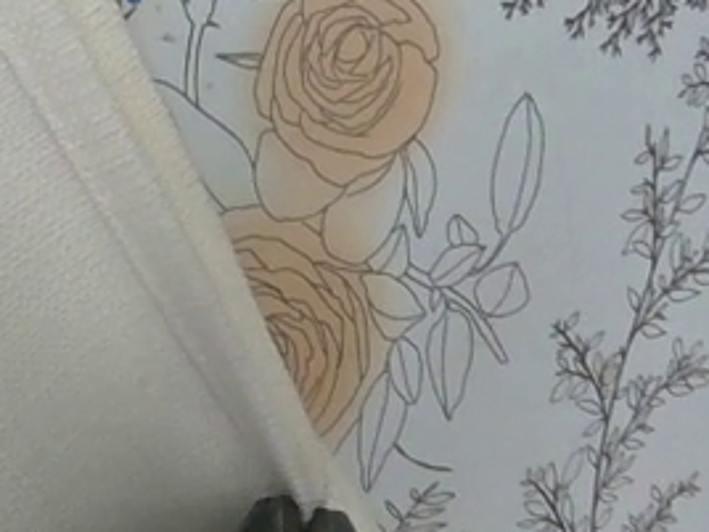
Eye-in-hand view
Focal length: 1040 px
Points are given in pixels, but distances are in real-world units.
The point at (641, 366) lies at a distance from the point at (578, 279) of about 2.2 centimeters.
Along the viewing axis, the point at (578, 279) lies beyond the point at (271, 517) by 3.7 centimeters.
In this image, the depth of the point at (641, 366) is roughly 17.8 centimeters.
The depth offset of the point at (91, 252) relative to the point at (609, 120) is -4.2 centimeters.
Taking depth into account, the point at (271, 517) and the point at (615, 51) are 8.6 centimeters apart.
